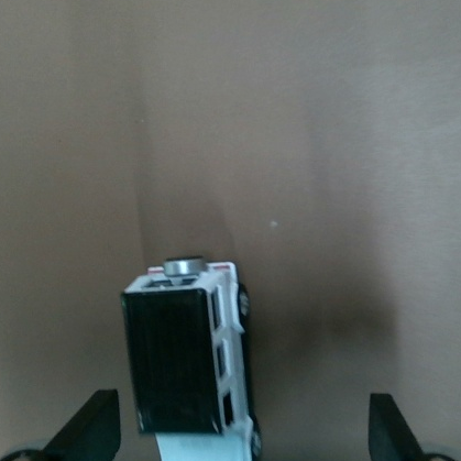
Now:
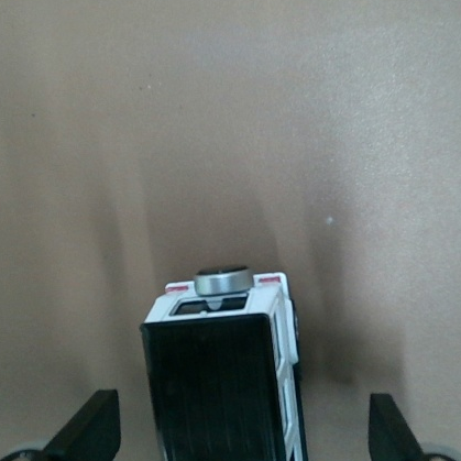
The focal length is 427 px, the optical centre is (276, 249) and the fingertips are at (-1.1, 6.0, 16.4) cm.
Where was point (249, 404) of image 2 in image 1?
[191, 354]
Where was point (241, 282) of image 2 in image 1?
[195, 267]
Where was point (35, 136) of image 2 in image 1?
[59, 157]
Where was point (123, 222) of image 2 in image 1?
[121, 222]
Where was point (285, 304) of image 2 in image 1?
[230, 285]
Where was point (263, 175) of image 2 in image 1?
[225, 189]
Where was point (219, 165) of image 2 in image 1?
[192, 181]
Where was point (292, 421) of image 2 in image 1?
[230, 370]
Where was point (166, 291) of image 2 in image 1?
[148, 272]
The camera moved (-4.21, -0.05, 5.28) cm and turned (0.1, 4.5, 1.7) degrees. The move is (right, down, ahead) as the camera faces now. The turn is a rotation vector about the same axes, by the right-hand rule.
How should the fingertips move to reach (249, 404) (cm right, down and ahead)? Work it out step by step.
In image 1: (191, 354)
Lens distortion: small
With the camera's turn undone = (191, 354) rotated by (-0.1, -4.5, -1.7) degrees = (159, 360)
Shift in x = 159 − 249 = -90 px
Pixels from centre = 159 − 276 = -117 px
Depth = (focal length × move right − pixels from centre × move ahead) ÷ shift = (427 × (-4.21) − (-117) × 5.28) ÷ (-90) = (-1797.67 − (-617.76)) ÷ (-90) = -1179.91 ÷ (-90) = 13.1 cm
Right of the camera = (x − centre x) × depth ÷ focal length = (249 − 276) × 13.1 ÷ 427 = -0.8 cm
Down from the camera = (y − centre y) × depth ÷ focal length = (404 − 249) × 13.1 ÷ 427 = 4.8 cm
From the fingertips = (right, down, depth) − fingertips = (-0.8, 4.8, 13.1) − (-1.1, 6.0, 16.4) = (0.3, -1.2, -3.3) cm
Would the fingertips close on that exact spot? maybe
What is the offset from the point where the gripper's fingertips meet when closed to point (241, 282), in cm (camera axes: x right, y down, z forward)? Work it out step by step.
In image 1: (195, 267)
Lens distortion: small
With the camera's turn undone = (195, 267) rotated by (-0.1, -4.5, -1.7) degrees = (160, 271)
Shift in x = 160 − 241 = -81 px
Pixels from centre = 160 − 276 = -116 px
Depth = (focal length × move right − pixels from centre × move ahead) ÷ shift = (427 × (-4.21) − (-116) × 5.28) ÷ (-81) = (-1797.67 − (-612.48)) ÷ (-81) = -1185.19 ÷ (-81) = 14.6 cm
Right of the camera = (x − centre x) × depth ÷ focal length = (241 − 276) × 14.6 ÷ 427 = -1.2 cm
Down from the camera = (y − centre y) × depth ÷ focal length = (282 − 249) × 14.6 ÷ 427 = 1.1 cm
From the fingertips = (right, down, depth) − fingertips = (-1.2, 1.1, 14.6) − (-1.1, 6.0, 16.4) = (-0.1, -4.9, -1.8) cm
Would the fingertips close on that exact spot? no
